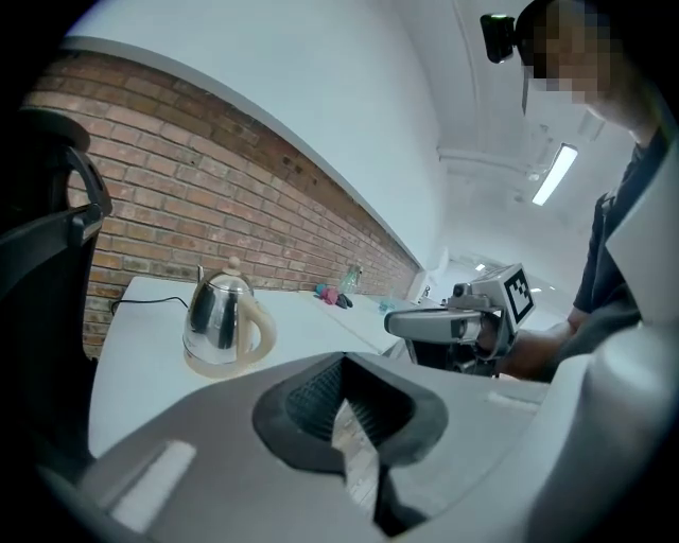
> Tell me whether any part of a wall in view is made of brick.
Yes, it is.
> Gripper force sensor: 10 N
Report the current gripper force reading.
The gripper force reading is 10 N.
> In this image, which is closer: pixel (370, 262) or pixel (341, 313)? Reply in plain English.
Between pixel (370, 262) and pixel (341, 313), the one more in the foreground is pixel (341, 313).
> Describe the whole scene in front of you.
A shiny metal kettle with a cream handle stands on a white table beside a brick wall, with some small colourful items farther along. On the right, a person in a dark top is near a gripper-like device with a black-and-white marker. A black chair is at the left, and a grey gripper fills the foreground.
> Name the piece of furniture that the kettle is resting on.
A white table.
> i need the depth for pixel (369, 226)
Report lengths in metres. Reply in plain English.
From the look of it, pixel (369, 226) is 1.30 m from the camera.
